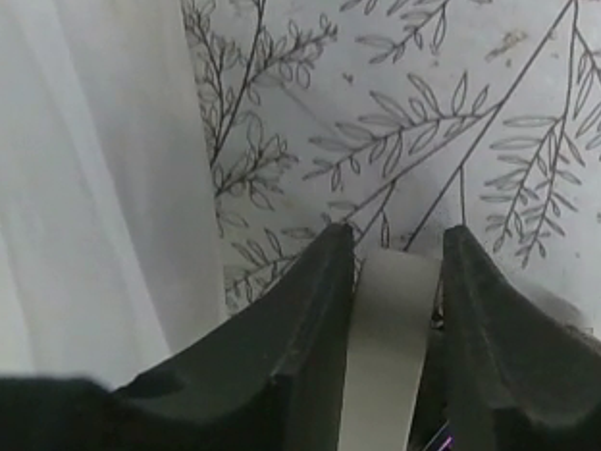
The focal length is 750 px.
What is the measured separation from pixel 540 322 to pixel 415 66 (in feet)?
0.220

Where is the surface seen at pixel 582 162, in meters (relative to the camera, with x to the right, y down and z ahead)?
(0.055, -0.012, 0.141)

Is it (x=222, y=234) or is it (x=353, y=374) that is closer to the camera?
(x=353, y=374)

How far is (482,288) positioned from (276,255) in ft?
0.218

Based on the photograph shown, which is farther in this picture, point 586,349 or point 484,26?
point 484,26

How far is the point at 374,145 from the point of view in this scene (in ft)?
0.495

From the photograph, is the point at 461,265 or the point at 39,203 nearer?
the point at 461,265

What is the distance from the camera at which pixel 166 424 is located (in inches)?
1.82

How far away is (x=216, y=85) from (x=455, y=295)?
71 millimetres

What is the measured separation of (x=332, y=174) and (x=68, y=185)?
0.050 metres

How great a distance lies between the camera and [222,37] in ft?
0.496

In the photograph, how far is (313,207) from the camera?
0.159 m

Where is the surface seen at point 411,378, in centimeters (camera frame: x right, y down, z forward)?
(1.9, 2.7, 13.2)

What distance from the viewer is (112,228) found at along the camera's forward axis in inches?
5.58

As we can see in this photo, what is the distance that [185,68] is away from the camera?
150mm

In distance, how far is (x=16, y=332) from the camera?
0.152 m

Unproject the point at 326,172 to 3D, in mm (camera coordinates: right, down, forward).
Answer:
(6, -11, 155)

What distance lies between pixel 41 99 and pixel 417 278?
74mm

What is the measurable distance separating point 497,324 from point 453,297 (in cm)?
1.7

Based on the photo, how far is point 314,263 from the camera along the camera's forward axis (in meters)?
0.121

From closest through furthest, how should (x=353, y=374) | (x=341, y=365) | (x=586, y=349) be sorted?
(x=586, y=349) < (x=341, y=365) < (x=353, y=374)

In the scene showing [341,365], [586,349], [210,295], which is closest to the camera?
[586,349]

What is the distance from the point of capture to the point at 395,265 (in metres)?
0.141
